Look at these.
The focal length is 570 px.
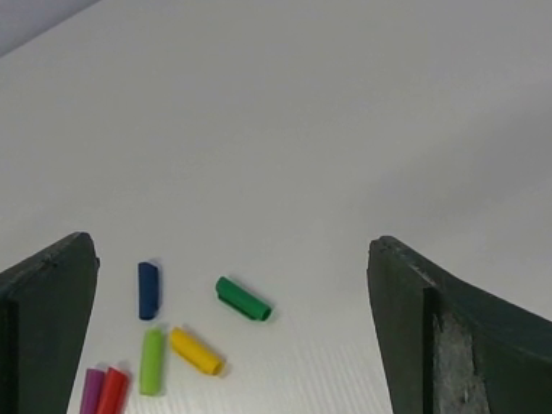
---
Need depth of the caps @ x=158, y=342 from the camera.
38.4 cm.
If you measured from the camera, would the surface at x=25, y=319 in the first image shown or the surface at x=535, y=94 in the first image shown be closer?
The surface at x=25, y=319 in the first image shown.
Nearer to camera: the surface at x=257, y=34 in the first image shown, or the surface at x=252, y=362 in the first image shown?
The surface at x=252, y=362 in the first image shown.
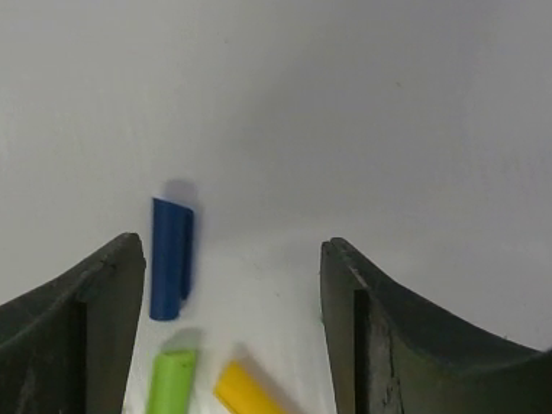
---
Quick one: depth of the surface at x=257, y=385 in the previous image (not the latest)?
35.4 cm.
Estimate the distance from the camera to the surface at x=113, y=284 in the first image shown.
42.4 cm.
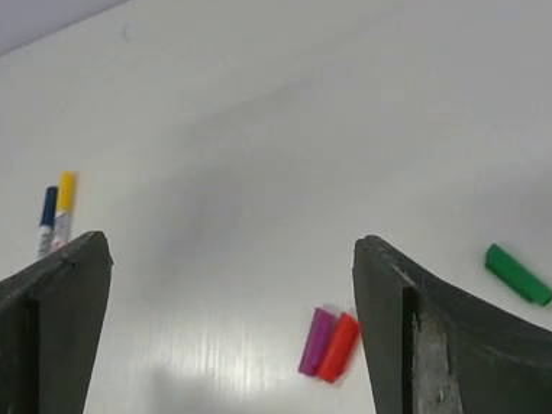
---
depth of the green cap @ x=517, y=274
32.2 cm.
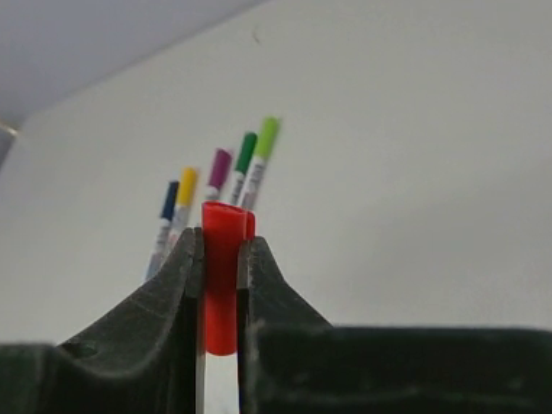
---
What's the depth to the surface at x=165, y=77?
67.9 cm.
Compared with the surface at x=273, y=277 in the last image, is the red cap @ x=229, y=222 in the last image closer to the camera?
No.
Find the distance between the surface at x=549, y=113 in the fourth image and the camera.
35.6 cm.
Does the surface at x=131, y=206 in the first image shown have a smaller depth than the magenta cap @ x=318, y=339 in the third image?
No.
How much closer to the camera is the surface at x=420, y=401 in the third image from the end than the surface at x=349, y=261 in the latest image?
32.1 cm.
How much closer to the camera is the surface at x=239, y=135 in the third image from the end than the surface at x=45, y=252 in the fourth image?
43.2 cm.
